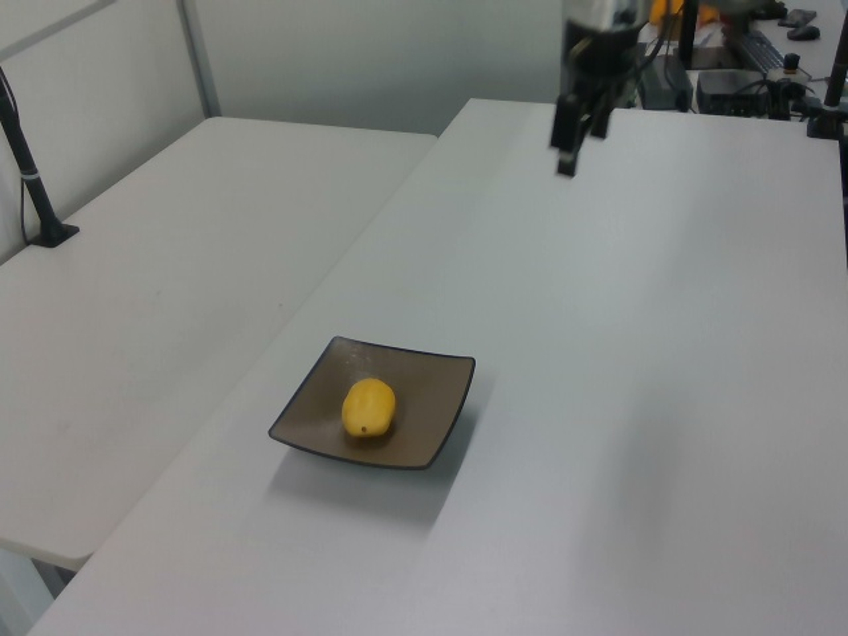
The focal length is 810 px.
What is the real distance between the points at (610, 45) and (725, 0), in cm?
14.1
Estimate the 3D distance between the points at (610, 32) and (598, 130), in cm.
15.7
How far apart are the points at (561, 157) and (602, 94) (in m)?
0.077
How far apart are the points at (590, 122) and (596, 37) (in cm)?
9.2
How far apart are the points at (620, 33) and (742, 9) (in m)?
0.138
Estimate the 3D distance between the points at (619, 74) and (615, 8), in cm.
7.7
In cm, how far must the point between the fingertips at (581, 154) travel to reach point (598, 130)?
4.5
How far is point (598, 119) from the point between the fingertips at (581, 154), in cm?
4.9
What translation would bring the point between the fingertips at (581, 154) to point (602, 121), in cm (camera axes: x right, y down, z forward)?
2.6, -4.0, 0.9
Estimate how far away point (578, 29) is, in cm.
81.0
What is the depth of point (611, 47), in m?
0.801
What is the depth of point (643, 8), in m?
0.776
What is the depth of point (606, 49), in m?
0.803
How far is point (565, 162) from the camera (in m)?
0.884
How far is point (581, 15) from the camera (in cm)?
78.5
